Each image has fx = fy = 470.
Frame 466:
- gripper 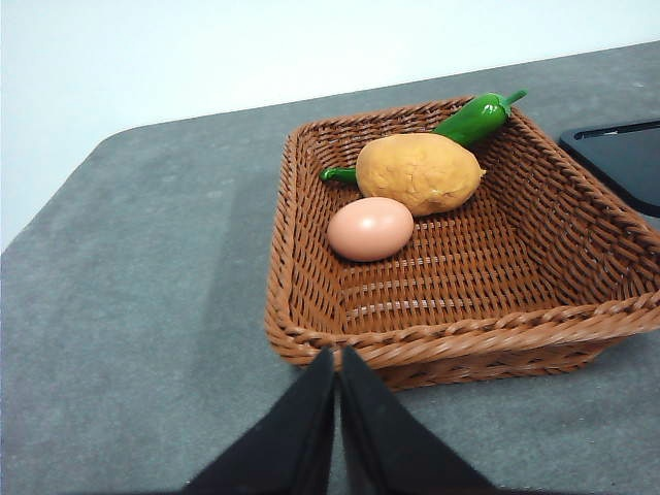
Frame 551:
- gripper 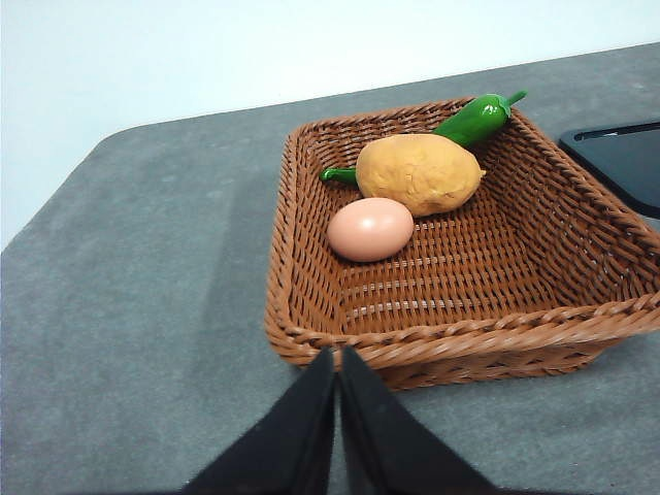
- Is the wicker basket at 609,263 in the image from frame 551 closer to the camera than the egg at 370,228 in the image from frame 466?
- Yep.
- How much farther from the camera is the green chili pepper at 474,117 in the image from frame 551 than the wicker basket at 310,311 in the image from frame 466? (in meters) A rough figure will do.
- 0.12 metres.
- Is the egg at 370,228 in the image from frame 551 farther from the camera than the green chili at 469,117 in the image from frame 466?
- Nope.
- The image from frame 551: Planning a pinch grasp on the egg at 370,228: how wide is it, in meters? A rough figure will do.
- About 0.06 metres.
